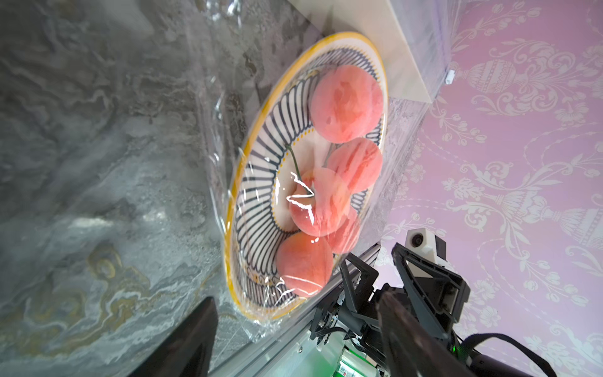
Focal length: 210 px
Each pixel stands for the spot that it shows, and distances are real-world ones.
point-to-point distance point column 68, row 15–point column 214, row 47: 4.9 cm
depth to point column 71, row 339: 9.4 cm
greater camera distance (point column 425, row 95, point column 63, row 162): point column 425, row 95
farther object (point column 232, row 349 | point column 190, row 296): point column 232, row 349
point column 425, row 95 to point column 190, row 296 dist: 27.6 cm
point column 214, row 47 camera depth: 10.1 cm
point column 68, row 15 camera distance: 6.5 cm
